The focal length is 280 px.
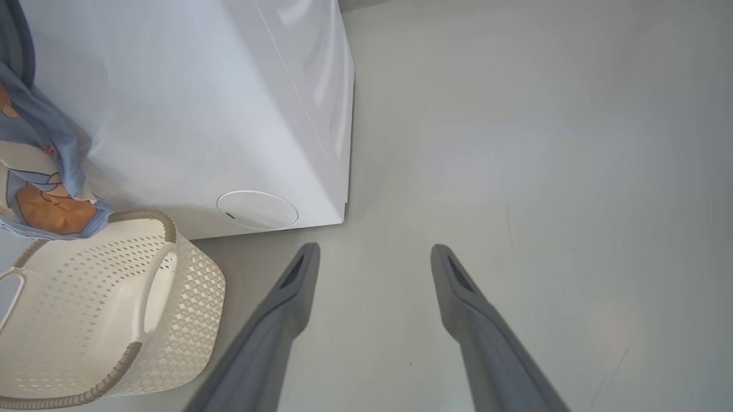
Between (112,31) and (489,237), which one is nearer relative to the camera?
(112,31)

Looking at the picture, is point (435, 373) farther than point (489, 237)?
No

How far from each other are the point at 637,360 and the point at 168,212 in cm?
58.2

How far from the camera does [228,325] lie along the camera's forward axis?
1.306 ft

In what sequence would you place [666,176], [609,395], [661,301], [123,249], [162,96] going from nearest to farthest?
[162,96], [609,395], [661,301], [666,176], [123,249]

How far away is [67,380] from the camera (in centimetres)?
38.2

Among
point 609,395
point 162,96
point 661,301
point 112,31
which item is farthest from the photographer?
point 661,301

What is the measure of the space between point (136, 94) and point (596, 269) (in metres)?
0.501

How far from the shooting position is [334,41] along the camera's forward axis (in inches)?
17.87

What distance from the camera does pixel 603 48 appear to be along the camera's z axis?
0.508 meters

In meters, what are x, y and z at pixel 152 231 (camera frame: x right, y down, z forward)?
(-0.297, 0.038, 0.383)

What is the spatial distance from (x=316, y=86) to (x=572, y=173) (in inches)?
14.60

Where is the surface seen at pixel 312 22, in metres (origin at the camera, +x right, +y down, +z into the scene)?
(-0.066, -0.227, 0.345)

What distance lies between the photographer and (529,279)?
0.333m

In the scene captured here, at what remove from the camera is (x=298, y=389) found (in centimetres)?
32.9

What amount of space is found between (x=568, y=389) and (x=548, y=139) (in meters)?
0.341

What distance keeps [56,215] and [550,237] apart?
611 mm

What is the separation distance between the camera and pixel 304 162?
304mm

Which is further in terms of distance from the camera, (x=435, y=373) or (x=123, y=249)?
(x=123, y=249)

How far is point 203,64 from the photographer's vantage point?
208mm

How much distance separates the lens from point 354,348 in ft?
1.112

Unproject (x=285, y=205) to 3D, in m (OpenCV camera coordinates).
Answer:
(-0.108, 0.001, 0.375)

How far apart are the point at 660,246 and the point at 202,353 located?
22.72 inches
